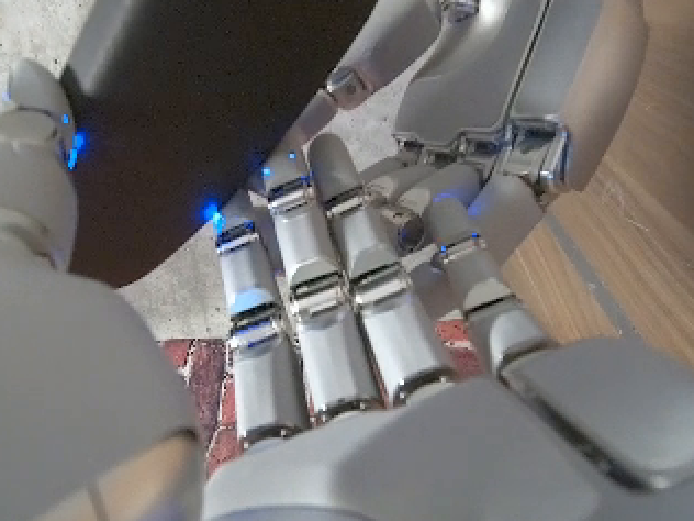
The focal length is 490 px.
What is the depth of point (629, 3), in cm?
16.0
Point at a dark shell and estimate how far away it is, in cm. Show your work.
Pixel: (216, 36)
Edges: (92, 9), (299, 112)
Apparent size = √((299 − 92)² + (112 − 9)²) = 231 px
Physical size ≈ 5.2 cm
Distance = focal length × physical size ÷ apparent size = 490 × 5.2 ÷ 231 = 11.0 cm
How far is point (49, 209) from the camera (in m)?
0.08
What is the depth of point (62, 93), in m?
0.11
